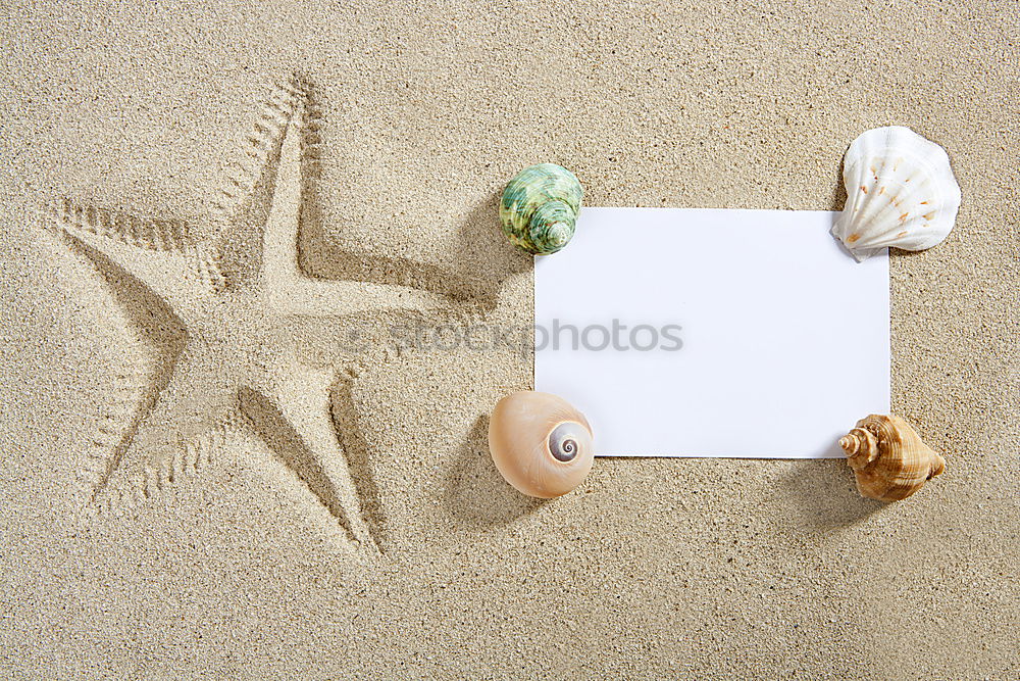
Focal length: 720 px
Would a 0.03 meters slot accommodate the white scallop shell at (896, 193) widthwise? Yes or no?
No.

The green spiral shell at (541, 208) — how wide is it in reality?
About 0.036 meters.

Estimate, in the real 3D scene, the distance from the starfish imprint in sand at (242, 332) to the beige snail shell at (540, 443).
About 0.130 meters.

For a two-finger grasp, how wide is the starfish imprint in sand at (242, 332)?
About 0.189 meters.

